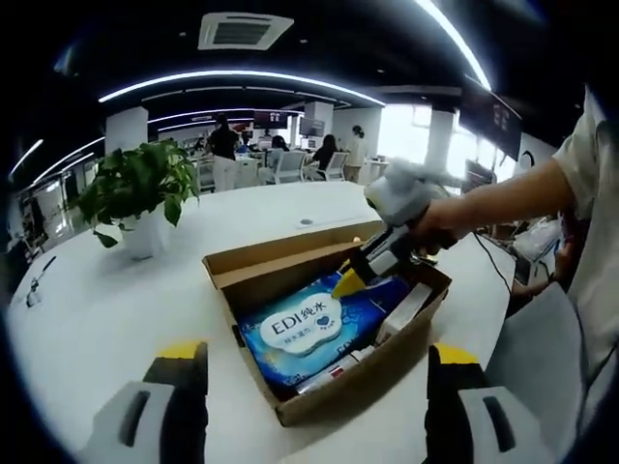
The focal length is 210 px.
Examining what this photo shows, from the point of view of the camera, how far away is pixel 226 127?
2.093 metres

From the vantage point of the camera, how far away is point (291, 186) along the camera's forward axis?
3.575 ft

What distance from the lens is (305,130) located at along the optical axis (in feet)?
10.693

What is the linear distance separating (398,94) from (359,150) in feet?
8.422

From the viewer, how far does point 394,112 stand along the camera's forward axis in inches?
164.58

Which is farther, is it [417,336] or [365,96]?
[365,96]

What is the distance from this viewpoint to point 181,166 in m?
0.383

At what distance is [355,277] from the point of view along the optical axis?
266 millimetres

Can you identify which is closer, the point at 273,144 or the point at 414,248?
the point at 414,248

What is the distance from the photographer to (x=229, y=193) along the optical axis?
912 mm

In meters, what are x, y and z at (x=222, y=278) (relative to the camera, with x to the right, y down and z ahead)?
(-0.171, 0.047, 0.331)

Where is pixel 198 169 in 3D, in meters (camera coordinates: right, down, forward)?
(-1.747, -1.194, 2.401)

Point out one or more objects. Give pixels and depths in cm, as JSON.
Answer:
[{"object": "soft blue wipes pack", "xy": [306, 329], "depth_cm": 23.2}]

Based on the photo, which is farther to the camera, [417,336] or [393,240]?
[417,336]

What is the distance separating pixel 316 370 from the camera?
19.5 cm

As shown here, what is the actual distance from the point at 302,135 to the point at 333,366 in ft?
12.783

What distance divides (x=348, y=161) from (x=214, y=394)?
12.240 feet

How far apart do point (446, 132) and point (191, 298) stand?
515.1 centimetres
